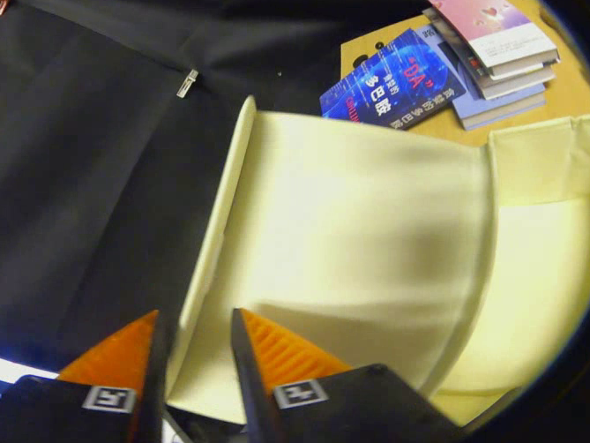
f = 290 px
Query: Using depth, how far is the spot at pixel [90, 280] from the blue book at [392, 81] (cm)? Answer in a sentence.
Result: The segment joining the spot at pixel [90, 280] and the blue book at [392, 81] has a length of 73.9 centimeters.
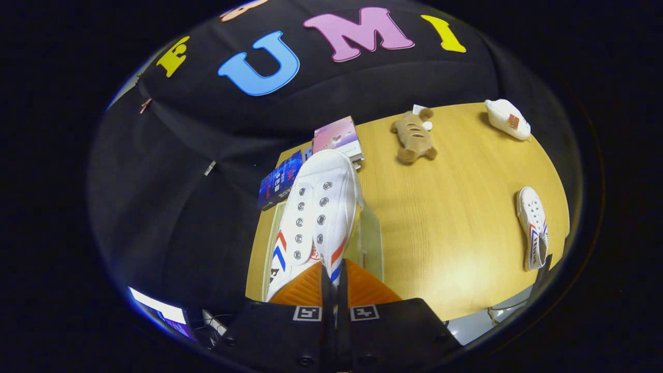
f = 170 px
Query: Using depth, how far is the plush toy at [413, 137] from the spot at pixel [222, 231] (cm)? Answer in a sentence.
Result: The segment joining the plush toy at [413, 137] and the spot at pixel [222, 231] has a length of 97.4 centimeters.
